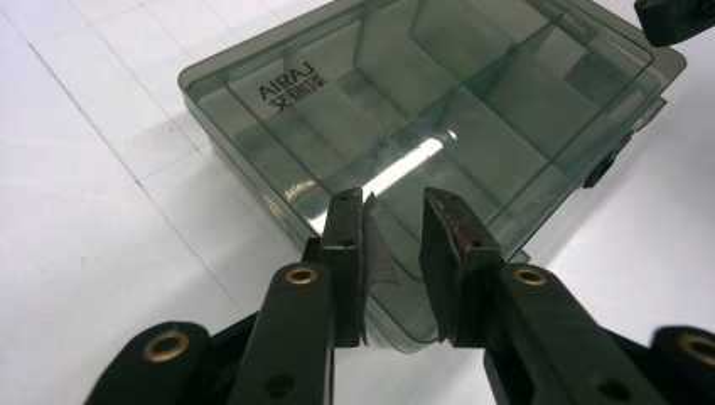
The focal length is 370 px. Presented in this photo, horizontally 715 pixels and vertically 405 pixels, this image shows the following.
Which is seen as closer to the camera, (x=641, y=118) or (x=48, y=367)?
(x=48, y=367)

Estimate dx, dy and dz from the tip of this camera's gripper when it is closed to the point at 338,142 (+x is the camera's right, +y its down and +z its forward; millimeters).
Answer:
(-17, -31, 29)

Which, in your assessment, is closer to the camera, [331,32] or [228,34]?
[331,32]

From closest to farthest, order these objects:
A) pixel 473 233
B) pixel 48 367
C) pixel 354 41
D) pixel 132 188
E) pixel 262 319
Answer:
pixel 262 319
pixel 473 233
pixel 48 367
pixel 132 188
pixel 354 41

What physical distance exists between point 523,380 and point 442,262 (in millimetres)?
30

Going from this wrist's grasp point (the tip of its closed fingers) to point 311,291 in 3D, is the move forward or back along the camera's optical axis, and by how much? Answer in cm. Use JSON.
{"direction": "back", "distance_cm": 4.6}

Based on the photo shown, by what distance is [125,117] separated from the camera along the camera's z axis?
0.180 metres

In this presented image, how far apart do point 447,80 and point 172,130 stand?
135 millimetres

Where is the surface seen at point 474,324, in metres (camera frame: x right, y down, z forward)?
(0.025, 0.026, 0.079)

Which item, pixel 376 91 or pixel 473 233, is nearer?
pixel 473 233

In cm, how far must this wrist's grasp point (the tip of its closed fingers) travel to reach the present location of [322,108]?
6.1

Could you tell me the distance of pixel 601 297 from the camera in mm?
178

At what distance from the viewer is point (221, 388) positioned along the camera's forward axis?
0.202ft

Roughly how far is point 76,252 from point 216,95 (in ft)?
0.287

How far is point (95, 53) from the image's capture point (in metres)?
0.194

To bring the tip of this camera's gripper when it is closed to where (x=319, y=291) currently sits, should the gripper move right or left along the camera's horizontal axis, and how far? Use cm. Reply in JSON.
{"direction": "left", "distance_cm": 1.7}

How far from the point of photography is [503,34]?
0.190 m

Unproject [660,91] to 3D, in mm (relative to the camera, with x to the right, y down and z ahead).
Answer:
(148, -54, 178)

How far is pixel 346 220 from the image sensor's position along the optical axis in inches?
3.55

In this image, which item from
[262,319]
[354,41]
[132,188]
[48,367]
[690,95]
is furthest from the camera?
[690,95]

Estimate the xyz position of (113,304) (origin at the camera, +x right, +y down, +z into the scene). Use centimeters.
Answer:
(-9.6, 4.0, 14.3)

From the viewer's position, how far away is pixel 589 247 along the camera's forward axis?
0.621 ft

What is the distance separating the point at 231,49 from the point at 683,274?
24.8cm

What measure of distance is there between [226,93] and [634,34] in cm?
21.2

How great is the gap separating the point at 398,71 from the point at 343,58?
3.4 centimetres

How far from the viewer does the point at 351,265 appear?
0.077m

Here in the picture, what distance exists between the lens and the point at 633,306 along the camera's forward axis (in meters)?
0.179
